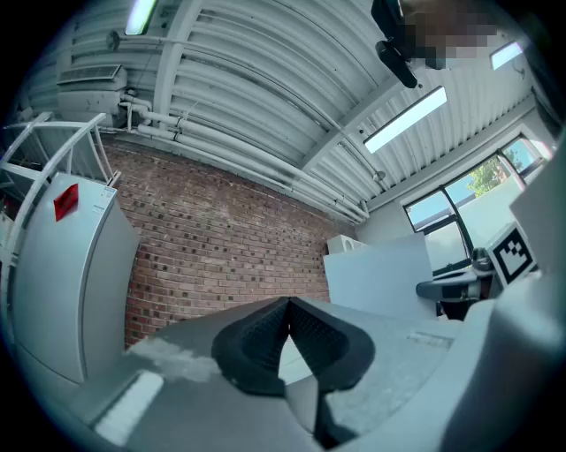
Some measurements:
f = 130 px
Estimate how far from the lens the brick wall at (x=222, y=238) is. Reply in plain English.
Maybe 1.15 meters.
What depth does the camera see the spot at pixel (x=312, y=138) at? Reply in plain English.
The depth is 1.48 meters.
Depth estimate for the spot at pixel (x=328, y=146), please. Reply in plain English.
Maybe 1.38 meters.
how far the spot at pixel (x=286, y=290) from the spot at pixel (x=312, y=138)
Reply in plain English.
It comes to 1.83 meters.
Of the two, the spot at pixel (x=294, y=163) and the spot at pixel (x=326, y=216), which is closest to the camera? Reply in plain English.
Closer: the spot at pixel (x=294, y=163)
